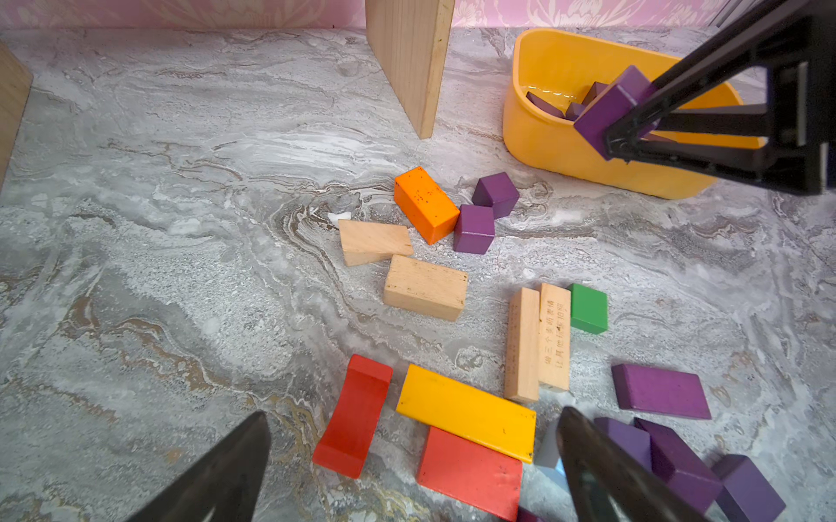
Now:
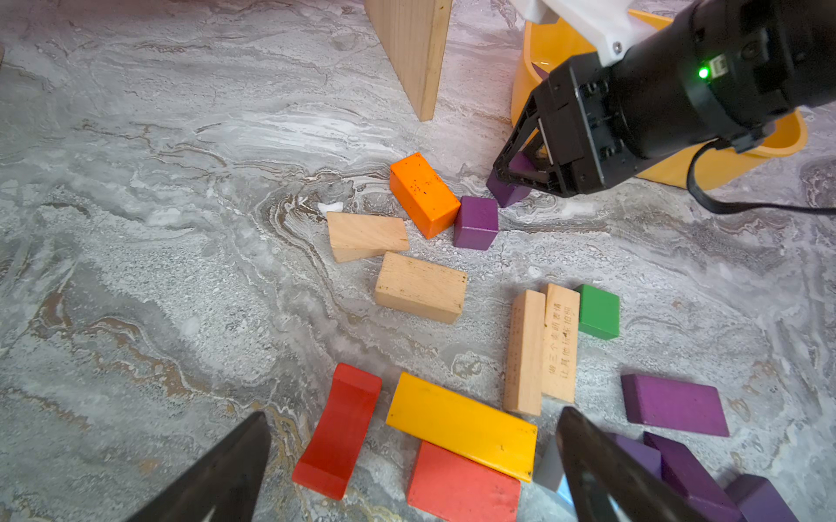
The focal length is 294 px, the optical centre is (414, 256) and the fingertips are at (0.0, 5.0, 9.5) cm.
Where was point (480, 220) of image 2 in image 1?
[478, 226]
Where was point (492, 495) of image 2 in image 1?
[497, 475]
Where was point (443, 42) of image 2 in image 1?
[441, 69]
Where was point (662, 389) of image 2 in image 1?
[649, 377]
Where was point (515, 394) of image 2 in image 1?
[515, 382]
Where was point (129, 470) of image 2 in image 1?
[155, 460]
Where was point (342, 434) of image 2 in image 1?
[357, 419]
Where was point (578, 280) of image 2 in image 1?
[568, 280]
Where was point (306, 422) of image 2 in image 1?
[321, 413]
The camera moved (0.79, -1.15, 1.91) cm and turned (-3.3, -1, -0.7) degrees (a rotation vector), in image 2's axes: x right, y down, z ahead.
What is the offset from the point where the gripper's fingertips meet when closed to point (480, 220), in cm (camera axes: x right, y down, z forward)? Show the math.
Match in image 1: (478, 226)
Lens distortion: small
With the camera's turn undone = (478, 226) rotated by (3.3, 1, 0.7) degrees = (484, 209)
Shift in y = 209 − 220 = -11 px
Pixels from centre = 209 − 256 = -47 px
Depth = (focal length × move down − pixels from centre × move ahead) ÷ shift = (294 × (-1.15) − (-47) × 1.91) ÷ (-11) = (-338.1 − (-89.77)) ÷ (-11) = -248.33 ÷ (-11) = 22.6 cm
Right of the camera ≈ 5.1 cm
Down from the camera ≈ -2.6 cm
From the fingertips = (right, down, depth) − fingertips = (5.1, -2.6, 22.6) − (0.0, 5.0, 9.5) = (5.1, -7.6, 13.1) cm
Would closing now pinch that exact spot? no
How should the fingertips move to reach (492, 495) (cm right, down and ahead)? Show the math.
Match in image 1: (497, 475)
Lens distortion: small
With the camera's turn undone = (497, 475) rotated by (3.3, 1, 0.7) degrees = (497, 452)
Shift in y = 452 − 495 = -43 px
Pixels from centre = 452 − 256 = 196 px
Depth = (focal length × move down − pixels from centre × move ahead) ÷ shift = (294 × (-1.15) − 196 × 1.91) ÷ (-43) = (-338.1 − 374.36) ÷ (-43) = -712.46 ÷ (-43) = 16.6 cm
Right of the camera ≈ 4.4 cm
Down from the camera ≈ 12.7 cm
From the fingertips = (right, down, depth) − fingertips = (4.4, 12.7, 16.6) − (0.0, 5.0, 9.5) = (4.4, 7.7, 7.1) cm
Would closing now pinch that exact spot? no
